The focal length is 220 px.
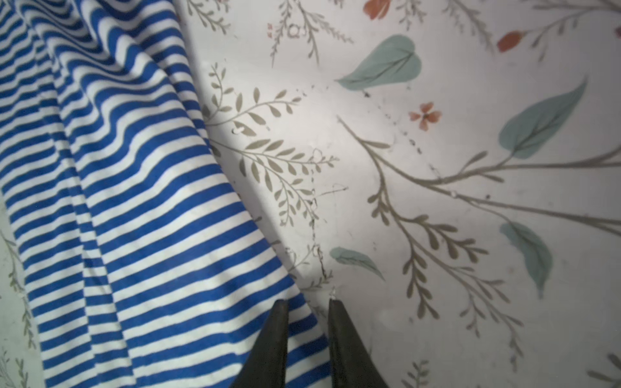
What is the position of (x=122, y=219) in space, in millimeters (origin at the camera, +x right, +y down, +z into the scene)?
(-93, 14, 108)

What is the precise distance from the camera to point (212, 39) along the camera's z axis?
0.112 meters

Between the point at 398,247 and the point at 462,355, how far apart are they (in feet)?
0.152

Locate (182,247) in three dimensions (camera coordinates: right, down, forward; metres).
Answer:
(-0.059, 0.026, 0.102)

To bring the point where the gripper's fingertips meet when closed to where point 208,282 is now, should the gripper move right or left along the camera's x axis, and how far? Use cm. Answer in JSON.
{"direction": "left", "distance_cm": 4.5}

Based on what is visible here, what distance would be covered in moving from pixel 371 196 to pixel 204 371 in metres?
0.107

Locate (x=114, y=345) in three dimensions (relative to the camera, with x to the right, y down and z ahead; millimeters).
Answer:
(-106, 80, 118)

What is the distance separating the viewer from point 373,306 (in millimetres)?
95

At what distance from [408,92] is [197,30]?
110mm

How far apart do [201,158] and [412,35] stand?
0.105 meters

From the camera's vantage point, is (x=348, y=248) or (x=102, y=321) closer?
(x=348, y=248)

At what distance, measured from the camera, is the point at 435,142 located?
8.9cm

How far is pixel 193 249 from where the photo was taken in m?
0.100

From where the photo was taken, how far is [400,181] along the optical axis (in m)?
0.092

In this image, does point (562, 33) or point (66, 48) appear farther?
point (66, 48)

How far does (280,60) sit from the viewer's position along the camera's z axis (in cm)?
10.4

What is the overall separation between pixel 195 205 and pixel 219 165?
23 millimetres

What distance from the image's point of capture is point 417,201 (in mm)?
90

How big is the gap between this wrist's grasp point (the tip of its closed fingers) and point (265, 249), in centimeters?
3.1

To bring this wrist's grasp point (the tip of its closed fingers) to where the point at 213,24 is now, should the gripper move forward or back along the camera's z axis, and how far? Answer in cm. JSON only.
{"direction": "forward", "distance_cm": 1.7}

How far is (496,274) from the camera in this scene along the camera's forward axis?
3.31 inches

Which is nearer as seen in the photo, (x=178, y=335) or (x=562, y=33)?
(x=562, y=33)

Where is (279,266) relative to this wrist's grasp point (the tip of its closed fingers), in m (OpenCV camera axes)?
(-0.012, -0.017, 0.004)

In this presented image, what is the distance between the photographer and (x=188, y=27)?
4.53 inches

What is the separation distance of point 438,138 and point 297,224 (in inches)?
2.73
